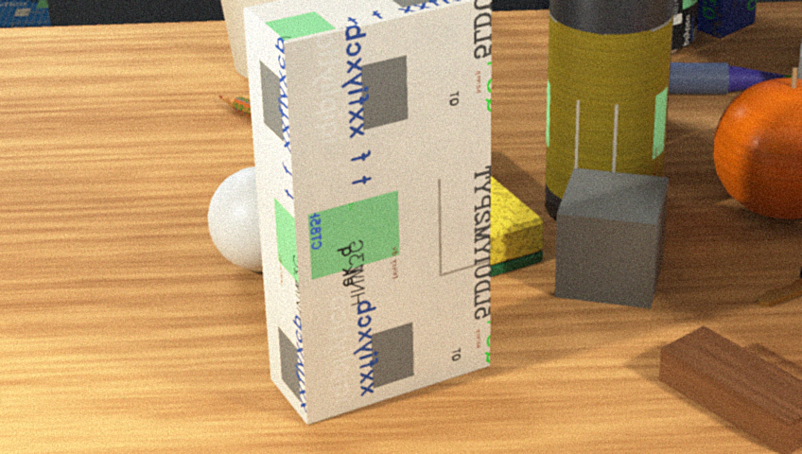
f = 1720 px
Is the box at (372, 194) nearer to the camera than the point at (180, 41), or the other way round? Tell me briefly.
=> The box at (372, 194), I think.
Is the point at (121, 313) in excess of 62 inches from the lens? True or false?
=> false
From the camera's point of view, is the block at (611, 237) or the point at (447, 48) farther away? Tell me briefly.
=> The block at (611, 237), it's more distant.
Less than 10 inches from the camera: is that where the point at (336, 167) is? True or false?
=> false
